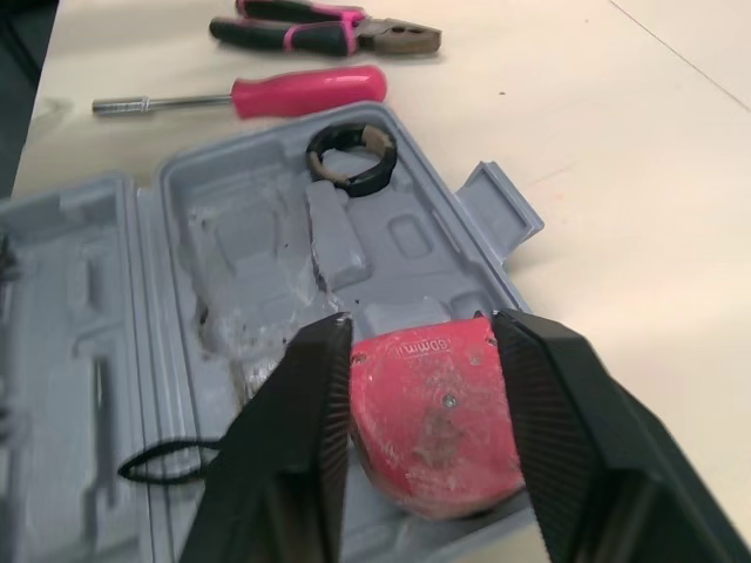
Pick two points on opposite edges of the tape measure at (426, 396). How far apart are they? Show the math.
Actual size ≈ 6.0 cm
Edge pixels: (413, 328), (451, 518)
Apparent size = √((451 − 413)² + (518 − 328)²) = 194 px
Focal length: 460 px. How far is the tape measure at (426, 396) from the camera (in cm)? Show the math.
Distance = focal length × actual size ÷ apparent size = 460 × 6.0 ÷ 194 = 14.2 cm
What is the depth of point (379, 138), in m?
0.236
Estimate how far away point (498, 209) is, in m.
0.189
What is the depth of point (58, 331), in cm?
18.6
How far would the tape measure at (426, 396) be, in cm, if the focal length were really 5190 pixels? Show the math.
Distance = focal length × actual size ÷ apparent size = 5190 × 6.0 ÷ 194 = 160.5 cm
